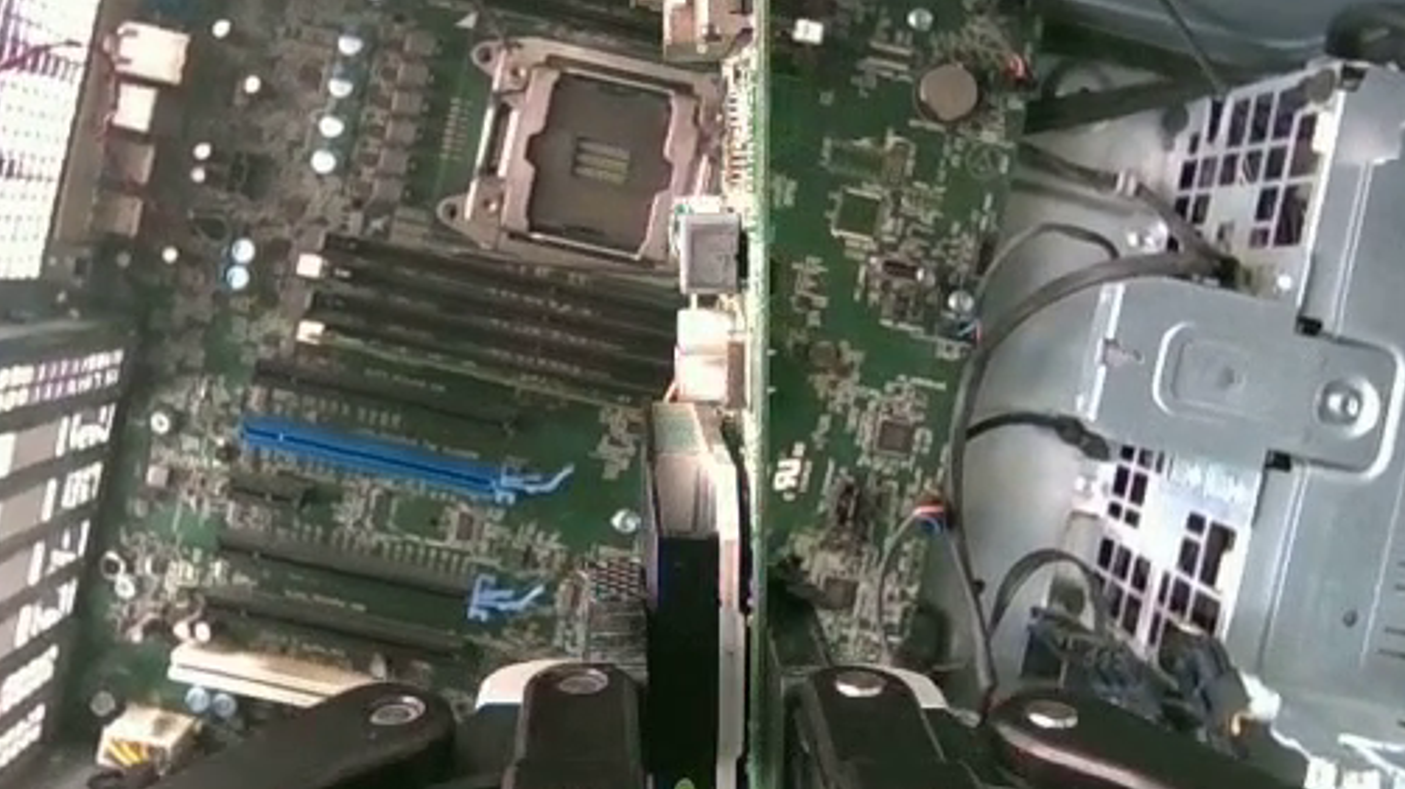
**In a horizontally mirrored copy of this shot, the silver bracket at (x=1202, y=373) sits on which side of the processor socket, left or right?**
Left

**Looking from the camera, where would a wedge on the processor socket stop it from drifting sideways into the silver bracket, left or right?**
Right

**If paint floods the photo upward from the bottom, does the silver bracket stay clear of it longer than the processor socket?**
No

